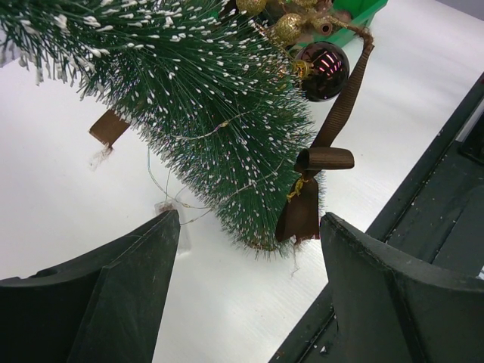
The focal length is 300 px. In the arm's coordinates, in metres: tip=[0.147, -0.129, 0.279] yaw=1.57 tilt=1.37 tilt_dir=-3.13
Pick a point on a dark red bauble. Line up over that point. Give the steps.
Dark red bauble: at (327, 79)
Spot straight below the gripper: (255, 295)
Offset right in the image ≈ 0.048 m
Offset up in the image ≈ 0.089 m
Image right, in the arm's axes = (cos(yaw), sin(yaw)) = (cos(1.57), sin(1.57)) = (0.001, 1.000)
Image up, in the arm's axes = (-sin(yaw), cos(yaw)) = (-1.000, 0.001)
Move = offset right × image right + offset up × image up = 0.048 × (0.001, 1.000) + 0.089 × (-1.000, 0.001) = (-0.089, 0.048) m
New position = tip + move = (0.147, -0.129) + (-0.089, 0.048) = (0.058, -0.081) m
Distance to move = √((-0.089)² + 0.048²) = 0.101 m
Lined up to begin with (within 0.02 m)? 0.101 ≥ 0.02, so no
